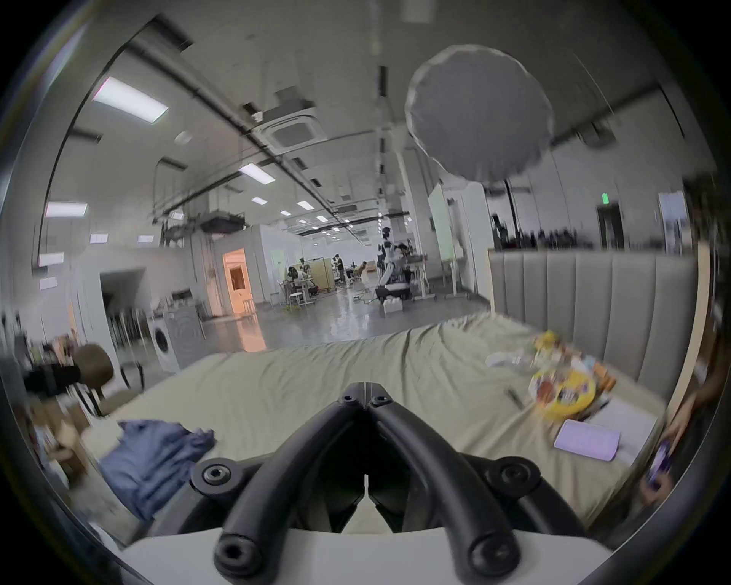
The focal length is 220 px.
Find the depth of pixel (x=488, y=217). About 7.7 feet
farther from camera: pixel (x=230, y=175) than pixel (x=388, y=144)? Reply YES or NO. NO
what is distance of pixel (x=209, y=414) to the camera About 1.8 feet
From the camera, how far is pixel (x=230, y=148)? About 15.5 feet
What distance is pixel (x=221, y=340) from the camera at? About 11.5 feet
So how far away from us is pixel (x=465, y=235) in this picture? About 11.3 feet
